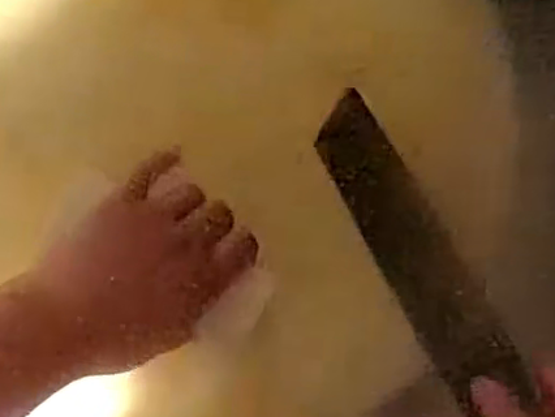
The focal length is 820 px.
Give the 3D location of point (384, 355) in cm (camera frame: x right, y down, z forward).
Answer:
(7.4, 10.3, 58.4)

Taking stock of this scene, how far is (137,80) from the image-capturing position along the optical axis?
0.574m

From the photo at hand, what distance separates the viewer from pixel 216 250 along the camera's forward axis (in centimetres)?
48.3

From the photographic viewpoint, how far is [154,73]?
0.580m

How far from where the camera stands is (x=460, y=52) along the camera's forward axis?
0.633 metres

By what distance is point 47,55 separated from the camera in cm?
54.1

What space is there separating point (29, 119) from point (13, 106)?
1.3 cm

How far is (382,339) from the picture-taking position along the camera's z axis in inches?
23.17

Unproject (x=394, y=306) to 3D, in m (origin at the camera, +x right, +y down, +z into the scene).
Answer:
(0.082, 0.070, 0.592)

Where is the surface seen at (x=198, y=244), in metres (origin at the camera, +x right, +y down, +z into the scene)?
(-0.047, 0.021, 0.477)

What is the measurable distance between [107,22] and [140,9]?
0.026 meters

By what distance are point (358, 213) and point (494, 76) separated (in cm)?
15.9

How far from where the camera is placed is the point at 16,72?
53.2cm

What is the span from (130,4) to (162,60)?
0.044 m

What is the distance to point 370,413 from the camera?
0.577m

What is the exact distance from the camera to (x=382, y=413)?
575 millimetres
